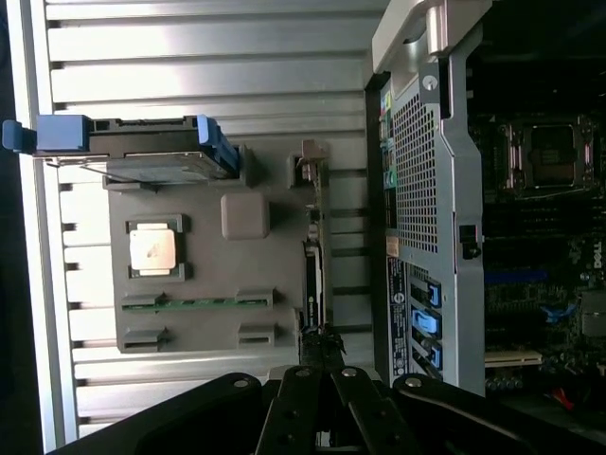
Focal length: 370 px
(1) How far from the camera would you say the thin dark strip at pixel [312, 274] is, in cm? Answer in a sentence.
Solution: From the lens, the thin dark strip at pixel [312, 274] is about 29.9 cm away.
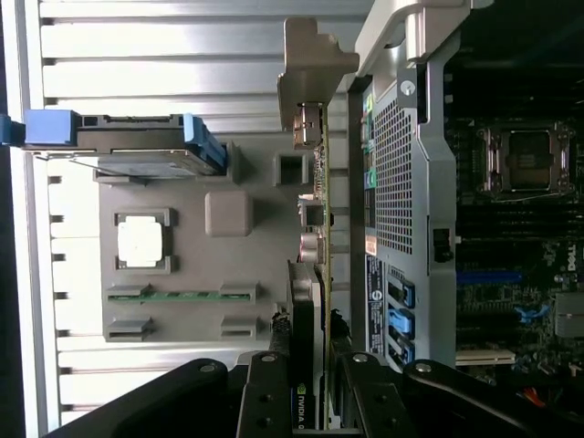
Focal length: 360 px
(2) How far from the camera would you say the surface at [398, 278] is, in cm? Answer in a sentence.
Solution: From the lens, the surface at [398, 278] is about 28.1 cm away.
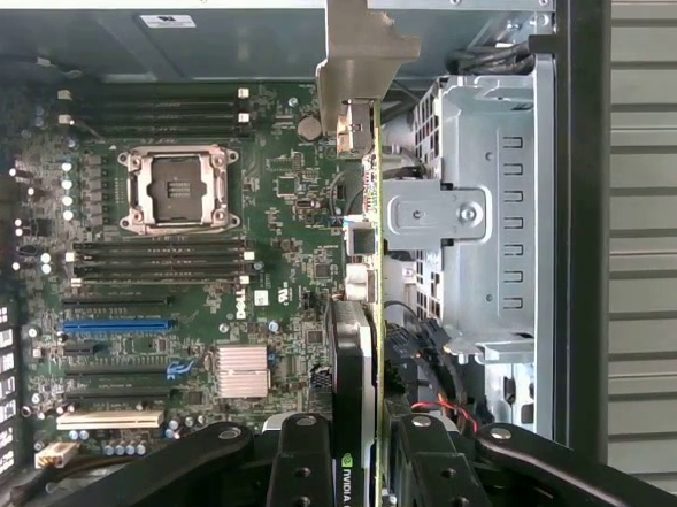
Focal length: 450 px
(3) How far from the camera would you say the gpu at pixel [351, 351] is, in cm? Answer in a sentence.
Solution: From the lens, the gpu at pixel [351, 351] is about 13.0 cm away.
